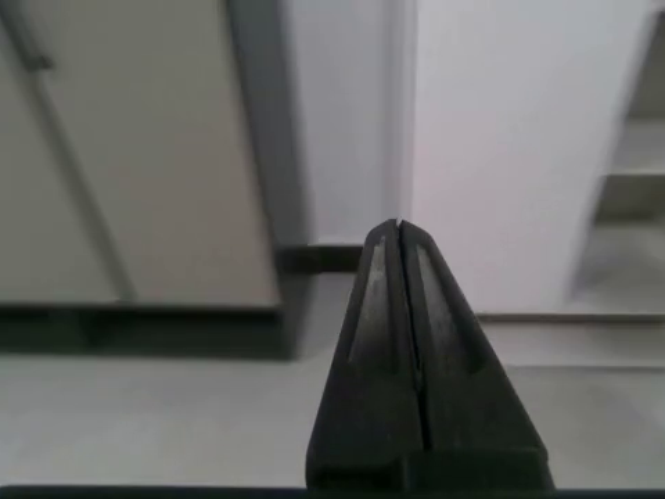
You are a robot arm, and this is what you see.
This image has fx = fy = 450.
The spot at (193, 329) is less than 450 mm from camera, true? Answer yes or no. no
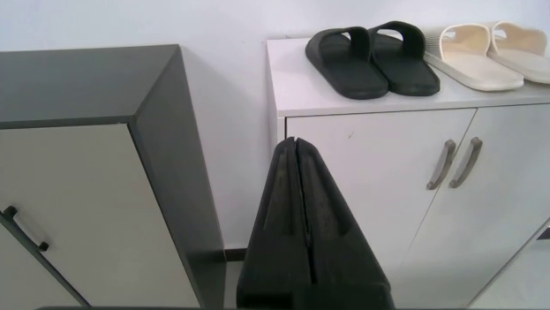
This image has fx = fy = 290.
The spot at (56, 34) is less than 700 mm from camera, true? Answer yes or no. yes
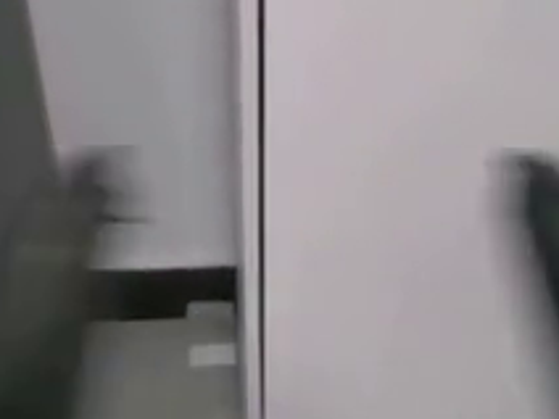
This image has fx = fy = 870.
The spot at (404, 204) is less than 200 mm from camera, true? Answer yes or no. no
